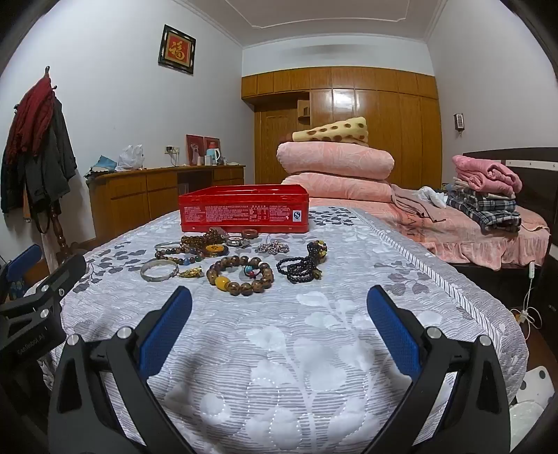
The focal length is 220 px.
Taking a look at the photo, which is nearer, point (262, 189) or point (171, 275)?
point (171, 275)

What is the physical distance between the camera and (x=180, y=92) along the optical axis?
2144 mm

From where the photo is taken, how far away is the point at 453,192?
3.382 ft

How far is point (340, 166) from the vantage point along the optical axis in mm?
1049

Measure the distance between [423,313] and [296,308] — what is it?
11.0 cm

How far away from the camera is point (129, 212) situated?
140.1cm

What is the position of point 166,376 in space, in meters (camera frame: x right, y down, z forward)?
(-0.066, 0.087, 0.091)

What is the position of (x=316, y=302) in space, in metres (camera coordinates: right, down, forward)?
(0.031, 0.062, 0.173)

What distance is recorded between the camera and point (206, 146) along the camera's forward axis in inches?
111.62

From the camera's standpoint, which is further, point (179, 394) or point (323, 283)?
point (323, 283)

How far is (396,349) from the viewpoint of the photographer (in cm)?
7.0

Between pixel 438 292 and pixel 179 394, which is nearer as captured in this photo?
pixel 179 394

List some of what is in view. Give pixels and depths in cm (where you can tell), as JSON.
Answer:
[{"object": "wooden dresser", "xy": [157, 196], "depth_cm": 165.5}, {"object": "grey leaf-patterned bedspread", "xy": [314, 349], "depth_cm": 11.9}, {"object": "silver bangle", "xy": [159, 271]}, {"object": "open red tin box", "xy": [244, 210], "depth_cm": 36.8}, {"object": "amber bead", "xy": [222, 283], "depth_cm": 19.2}, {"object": "silver chain", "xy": [272, 247]}]

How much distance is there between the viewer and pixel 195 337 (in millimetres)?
126

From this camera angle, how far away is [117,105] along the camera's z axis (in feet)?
4.549

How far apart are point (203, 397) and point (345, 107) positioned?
3752mm

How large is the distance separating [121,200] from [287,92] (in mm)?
3224

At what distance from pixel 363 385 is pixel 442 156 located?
3.856 meters
